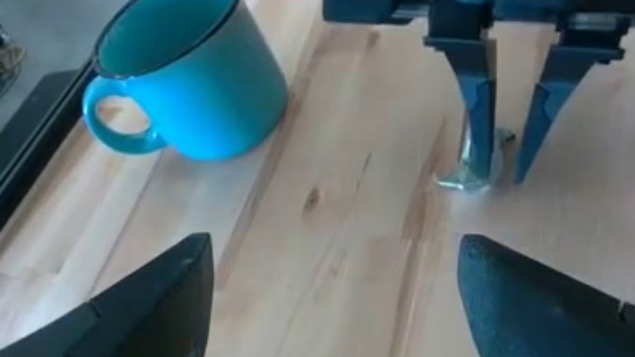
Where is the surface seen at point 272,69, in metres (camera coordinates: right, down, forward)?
(-0.032, -0.076, 0.368)

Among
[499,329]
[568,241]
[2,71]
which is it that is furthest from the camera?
[2,71]

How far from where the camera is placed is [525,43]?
34.2 cm

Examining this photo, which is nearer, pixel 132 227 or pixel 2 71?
pixel 132 227

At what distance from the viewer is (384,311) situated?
268 mm

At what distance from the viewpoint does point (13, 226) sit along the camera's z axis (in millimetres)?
425

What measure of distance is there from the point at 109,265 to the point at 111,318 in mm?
315

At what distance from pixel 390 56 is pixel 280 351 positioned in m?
0.217

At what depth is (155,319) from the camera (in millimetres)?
71

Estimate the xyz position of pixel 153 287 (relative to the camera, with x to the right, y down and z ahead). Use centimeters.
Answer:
(-2.5, 1.6, 7.9)

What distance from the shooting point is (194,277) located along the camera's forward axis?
0.290ft

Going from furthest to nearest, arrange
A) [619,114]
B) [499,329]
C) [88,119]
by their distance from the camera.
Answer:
1. [88,119]
2. [619,114]
3. [499,329]

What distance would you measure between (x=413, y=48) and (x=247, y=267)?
0.627 ft

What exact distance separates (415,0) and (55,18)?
310.9 centimetres

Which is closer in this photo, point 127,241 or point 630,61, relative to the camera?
point 630,61

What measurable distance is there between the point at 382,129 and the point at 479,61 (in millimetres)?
100

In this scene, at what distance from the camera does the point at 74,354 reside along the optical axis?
2.34 inches

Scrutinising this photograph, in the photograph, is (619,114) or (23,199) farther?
(23,199)

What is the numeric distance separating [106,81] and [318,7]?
200mm

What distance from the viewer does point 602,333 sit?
0.068m

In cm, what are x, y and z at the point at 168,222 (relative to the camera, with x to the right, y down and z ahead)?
(-10.3, 3.0, 36.2)

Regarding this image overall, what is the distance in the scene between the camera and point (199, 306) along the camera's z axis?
0.305 feet

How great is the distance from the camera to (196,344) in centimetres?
9.2
